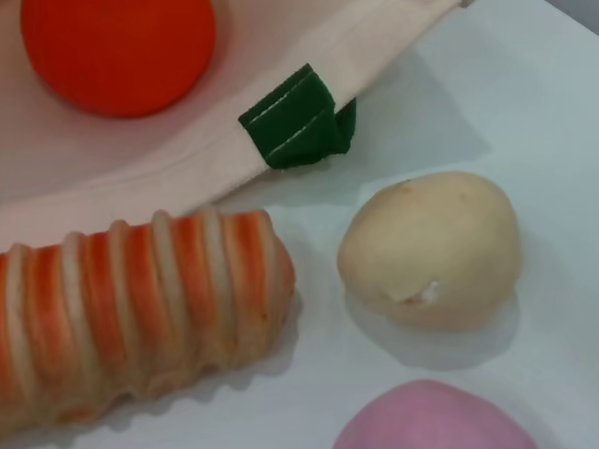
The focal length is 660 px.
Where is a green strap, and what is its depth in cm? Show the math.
Location: (295, 126)
Edge pixels: (264, 158), (333, 102)
Apparent size = √((333 − 264)² + (158 − 102)²) = 89 px
Actual size ≈ 3.5 cm
Depth = focal length × actual size / apparent size = 660 × 3.5 / 89 = 26.0 cm
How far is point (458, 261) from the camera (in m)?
0.207
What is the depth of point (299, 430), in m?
0.211
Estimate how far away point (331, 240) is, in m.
0.261
